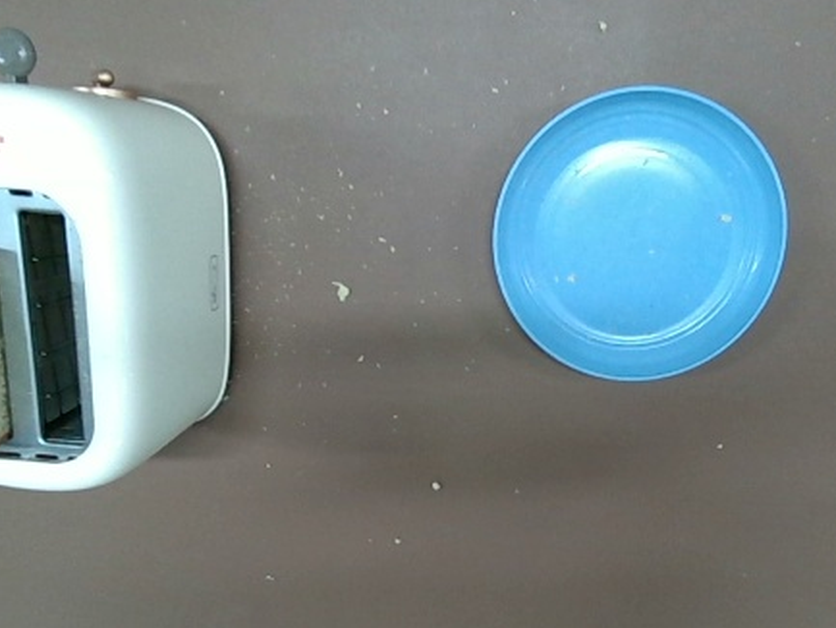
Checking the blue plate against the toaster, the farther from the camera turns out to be the blue plate.
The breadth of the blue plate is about 19.9 cm.
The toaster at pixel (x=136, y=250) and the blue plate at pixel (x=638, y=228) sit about 32.3 cm from each other.
